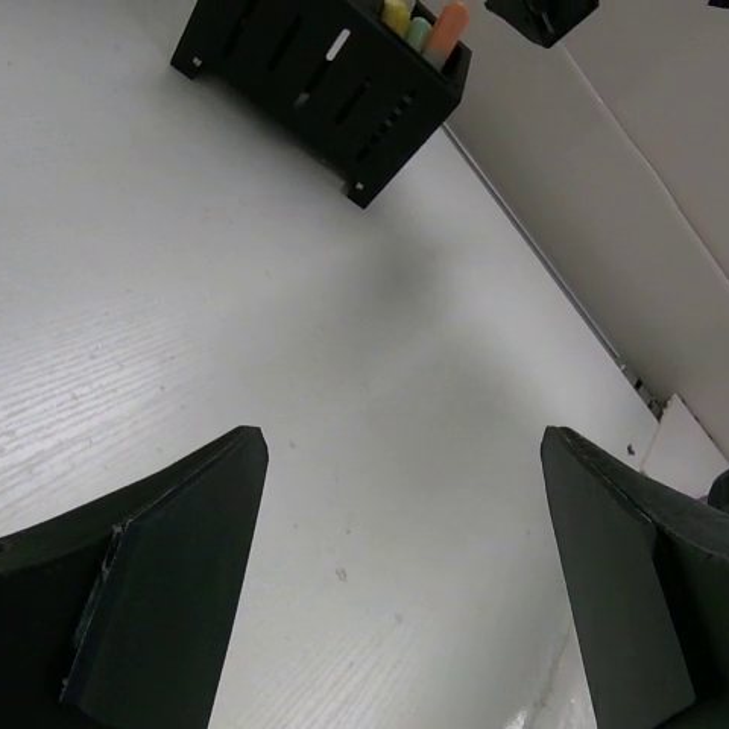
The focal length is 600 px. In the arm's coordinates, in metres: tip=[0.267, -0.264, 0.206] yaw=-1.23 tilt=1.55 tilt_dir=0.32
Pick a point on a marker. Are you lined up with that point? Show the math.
Marker: at (448, 31)
Where the gripper would land, going straight down: (154, 614)
Error right in the picture ~ 0.070 m
Error up in the picture ~ 0.428 m
Picture right, in the arm's axes = (cos(yaw), sin(yaw)) = (cos(-1.23), sin(-1.23)) = (0.334, -0.942)
Picture up, in the arm's axes = (-sin(yaw), cos(yaw)) = (0.942, 0.334)
Move = error right * picture right + error up * picture up = 0.070 * (0.334, -0.942) + 0.428 * (0.942, 0.334) = (0.427, 0.077) m
Target = tip + move = (0.267, -0.264) + (0.427, 0.077) = (0.694, -0.187) m
Length of the move = sqrt(0.427**2 + 0.077**2) = 0.434 m
Lined up (within 0.02 m)? 0.434 >= 0.02, so no
